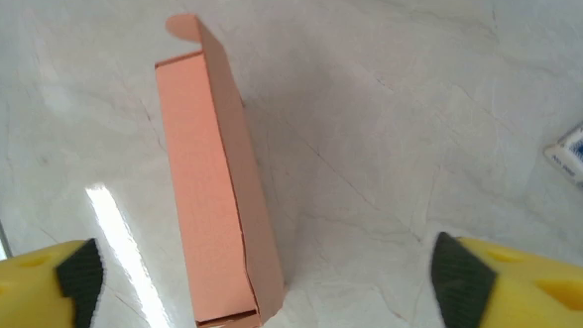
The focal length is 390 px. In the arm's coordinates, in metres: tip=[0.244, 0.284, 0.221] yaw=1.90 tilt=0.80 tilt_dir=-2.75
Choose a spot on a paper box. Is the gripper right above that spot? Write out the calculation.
Paper box: pixel (233, 266)
Going straight down, the gripper lands at: (285, 254)
Gap right in the picture ≈ -0.024 m
Gap up in the picture ≈ -0.005 m
Picture right, in the arm's axes = (cos(yaw), sin(yaw)) = (cos(1.90), sin(1.90)) = (-0.323, 0.946)
Picture up, in the arm's axes = (-sin(yaw), cos(yaw)) = (-0.946, -0.323)
Move = gap right * picture right + gap up * picture up = -0.024 * (-0.323, 0.946) + (-0.005) * (-0.946, -0.323) = (0.012, -0.021) m
Target = tip + move = (0.244, 0.284) + (0.012, -0.021) = (0.256, 0.263) m
Distance to move = sqrt(0.012^2 + (-0.021)^2) = 0.024 m
Lined up (within 0.02 m)? 0.024 >= 0.02, so no
